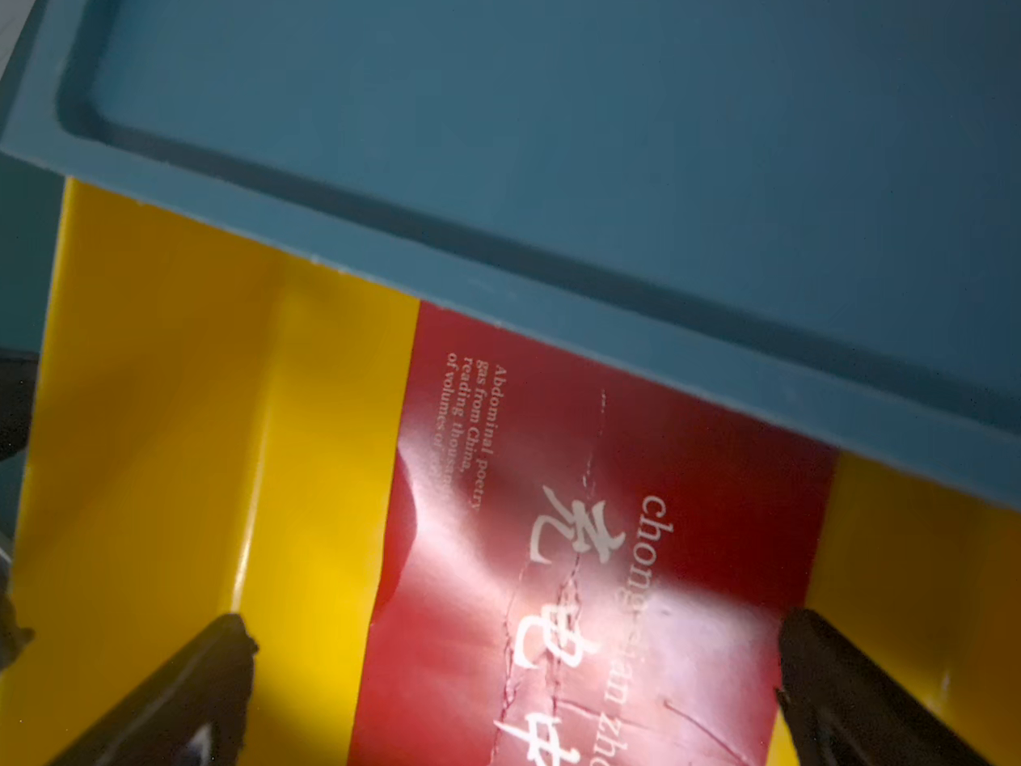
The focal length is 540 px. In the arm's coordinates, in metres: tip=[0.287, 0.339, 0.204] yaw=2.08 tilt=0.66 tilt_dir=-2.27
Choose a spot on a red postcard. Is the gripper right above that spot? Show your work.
Red postcard: pixel (600, 577)
Going straight down, the gripper lands at: (551, 583)
Gap right in the picture: about 0.012 m
Gap up in the picture: about 0.003 m
Picture right, in the arm's axes = (cos(yaw), sin(yaw)) = (cos(2.08), sin(2.08)) = (-0.487, 0.873)
Picture up, in the arm's axes = (-sin(yaw), cos(yaw)) = (-0.873, -0.487)
Move = gap right * picture right + gap up * picture up = 0.012 * (-0.487, 0.873) + 0.003 * (-0.873, -0.487) = (-0.008, 0.009) m
New position = tip + move = (0.287, 0.339) + (-0.008, 0.009) = (0.279, 0.348) m
Distance to move = sqrt((-0.008)^2 + 0.009^2) = 0.012 m
Lined up (within 0.02 m)? 0.012 < 0.02, so yes
